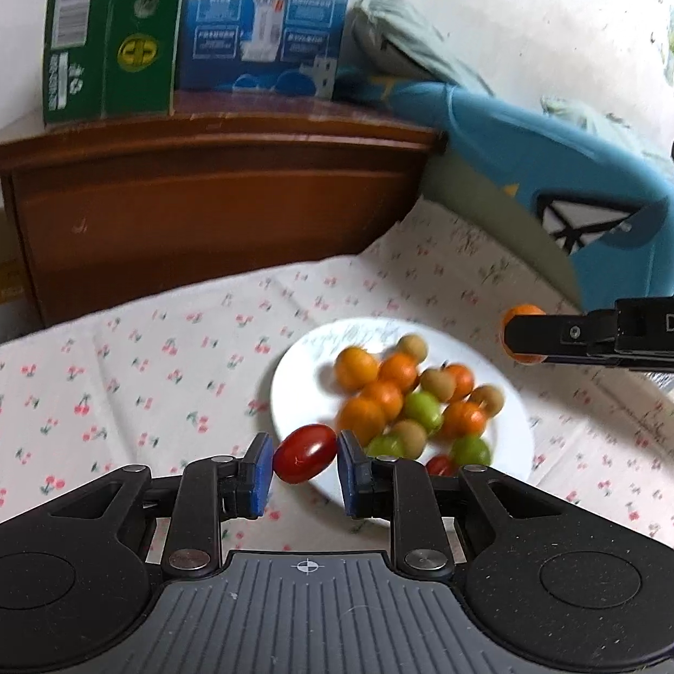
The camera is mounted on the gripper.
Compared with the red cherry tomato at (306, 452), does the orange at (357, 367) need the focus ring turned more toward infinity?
Yes.
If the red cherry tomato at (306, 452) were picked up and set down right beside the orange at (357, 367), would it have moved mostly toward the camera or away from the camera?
Away from the camera.
